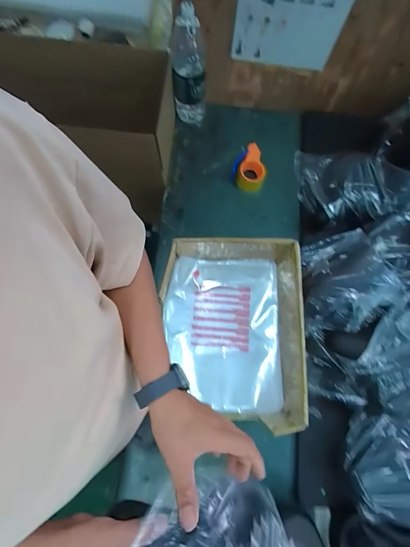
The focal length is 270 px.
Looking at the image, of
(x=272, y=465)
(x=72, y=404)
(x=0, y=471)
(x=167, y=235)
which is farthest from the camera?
(x=167, y=235)

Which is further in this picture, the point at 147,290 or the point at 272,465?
the point at 272,465

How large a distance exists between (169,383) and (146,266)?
0.550ft

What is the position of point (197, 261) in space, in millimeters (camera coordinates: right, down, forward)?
(-22, -33, 769)

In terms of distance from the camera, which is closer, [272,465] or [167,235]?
[272,465]

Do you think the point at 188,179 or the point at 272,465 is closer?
the point at 272,465

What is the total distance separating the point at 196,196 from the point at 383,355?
26.63 inches

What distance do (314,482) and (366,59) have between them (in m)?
1.14

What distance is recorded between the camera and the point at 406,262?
653 millimetres

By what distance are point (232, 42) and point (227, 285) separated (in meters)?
0.70

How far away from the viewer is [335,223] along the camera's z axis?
816 millimetres

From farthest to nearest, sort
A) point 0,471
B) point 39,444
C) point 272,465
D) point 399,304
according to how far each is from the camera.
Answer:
1. point 272,465
2. point 399,304
3. point 39,444
4. point 0,471

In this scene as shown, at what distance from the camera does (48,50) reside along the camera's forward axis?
2.743 feet

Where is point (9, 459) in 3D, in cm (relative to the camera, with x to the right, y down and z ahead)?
(-12.8, 12.1, 17.9)

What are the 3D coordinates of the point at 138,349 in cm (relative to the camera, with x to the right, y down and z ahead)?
(-8.9, 10.2, 36.4)

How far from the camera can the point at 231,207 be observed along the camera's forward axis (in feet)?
2.92

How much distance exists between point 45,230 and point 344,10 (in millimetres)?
913

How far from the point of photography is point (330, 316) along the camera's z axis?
69.2 cm

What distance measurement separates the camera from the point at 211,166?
3.083 ft

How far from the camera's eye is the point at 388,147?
0.82m

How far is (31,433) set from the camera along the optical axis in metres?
0.19

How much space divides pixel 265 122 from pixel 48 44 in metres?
0.72

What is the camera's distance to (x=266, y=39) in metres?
0.77
